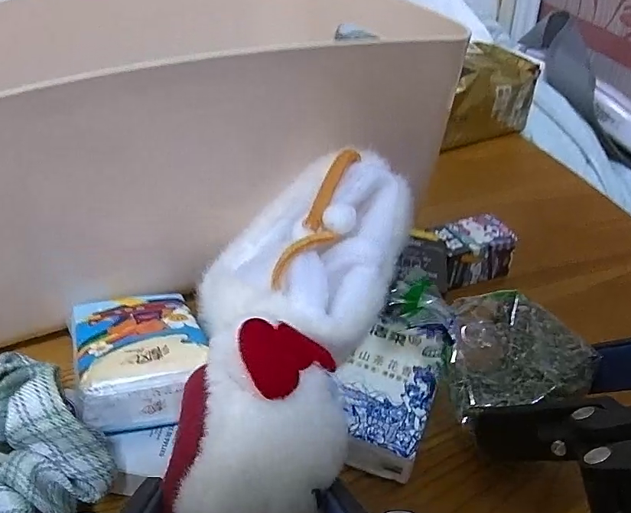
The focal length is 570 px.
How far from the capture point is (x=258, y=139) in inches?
8.40

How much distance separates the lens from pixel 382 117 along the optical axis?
24.4 centimetres

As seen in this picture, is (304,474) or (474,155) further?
(474,155)

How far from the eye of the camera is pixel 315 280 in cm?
19.0

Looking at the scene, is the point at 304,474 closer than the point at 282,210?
Yes

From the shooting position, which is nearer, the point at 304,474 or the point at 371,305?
the point at 304,474

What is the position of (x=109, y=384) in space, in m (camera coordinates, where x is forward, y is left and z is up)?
(0.168, 0.064, -0.039)

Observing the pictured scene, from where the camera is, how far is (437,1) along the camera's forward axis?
465 millimetres

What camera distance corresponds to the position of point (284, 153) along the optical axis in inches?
8.88

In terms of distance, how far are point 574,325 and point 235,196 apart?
18.4 centimetres

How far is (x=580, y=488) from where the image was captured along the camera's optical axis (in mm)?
198

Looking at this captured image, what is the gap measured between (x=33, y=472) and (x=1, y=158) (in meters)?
0.10

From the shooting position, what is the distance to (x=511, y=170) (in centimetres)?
41.4

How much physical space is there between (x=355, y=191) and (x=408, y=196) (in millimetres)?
22

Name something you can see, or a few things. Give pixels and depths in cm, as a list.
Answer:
- plush (269,435): 12.5 cm

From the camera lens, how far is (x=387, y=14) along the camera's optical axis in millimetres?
323

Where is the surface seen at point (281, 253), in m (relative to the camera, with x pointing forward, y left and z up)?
(0.201, 0.012, 0.001)

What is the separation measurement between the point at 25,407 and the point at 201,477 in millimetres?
62
